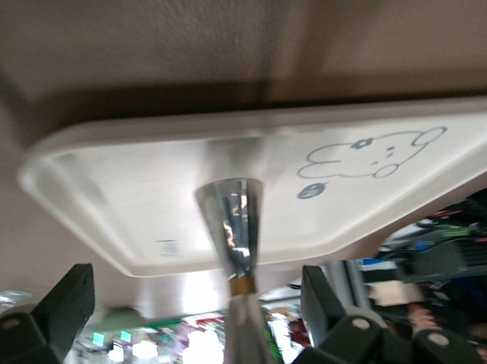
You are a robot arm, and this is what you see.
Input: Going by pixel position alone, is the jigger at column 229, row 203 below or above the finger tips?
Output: The jigger at column 229, row 203 appears above the finger tips in the picture.
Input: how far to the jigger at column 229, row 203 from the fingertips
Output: Close to 4.5 cm.
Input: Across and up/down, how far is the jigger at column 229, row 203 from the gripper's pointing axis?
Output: Move 1.6 cm to the right and 3.3 cm up.
